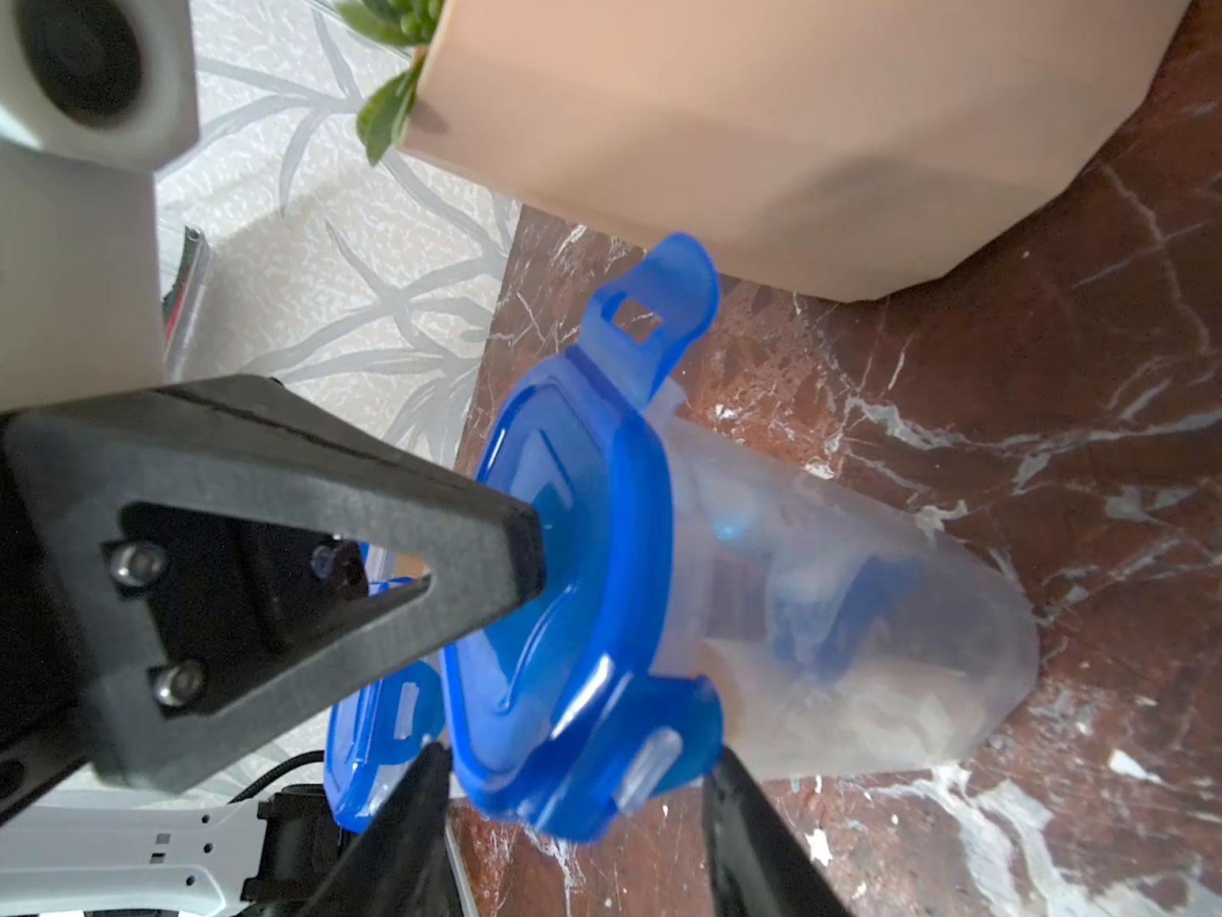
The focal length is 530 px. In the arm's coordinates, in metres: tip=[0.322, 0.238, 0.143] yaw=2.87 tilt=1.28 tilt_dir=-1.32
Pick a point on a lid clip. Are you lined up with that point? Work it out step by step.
Lid clip: pixel (649, 764)
Going straight down, the gripper lands at: (572, 764)
Gap right in the picture ≈ 0.022 m
Gap up in the picture ≈ 0.000 m
Picture right, in the arm's axes = (cos(yaw), sin(yaw)) = (cos(2.87), sin(2.87)) = (-0.963, 0.268)
Picture up, in the arm's axes = (-sin(yaw), cos(yaw)) = (-0.268, -0.963)
Move = gap right × picture right + gap up × picture up = 0.022 × (-0.963, 0.268) + 0.000 × (-0.268, -0.963) = (-0.021, 0.006) m
Target = tip + move = (0.322, 0.238) + (-0.021, 0.006) = (0.301, 0.244) m
Length of the move = √((-0.021)² + 0.006²) = 0.022 m
Lined up (within 0.02 m)? 0.022 ≥ 0.02, so no
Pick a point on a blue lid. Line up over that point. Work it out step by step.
Blue lid: pixel (568, 558)
Going straight down, the gripper lands at: (572, 764)
Gap right in the picture ≈ 0.016 m
Gap up in the picture ≈ 0.029 m
Picture right, in the arm's axes = (cos(yaw), sin(yaw)) = (cos(2.87), sin(2.87)) = (-0.963, 0.268)
Picture up, in the arm's axes = (-sin(yaw), cos(yaw)) = (-0.268, -0.963)
Move = gap right × picture right + gap up × picture up = 0.016 × (-0.963, 0.268) + 0.029 × (-0.268, -0.963) = (-0.023, -0.024) m
Target = tip + move = (0.322, 0.238) + (-0.023, -0.024) = (0.299, 0.214) m
Length of the move = √((-0.023)² + (-0.024)²) = 0.033 m
Lined up to begin with (within 0.02 m)? 0.033 ≥ 0.02, so no
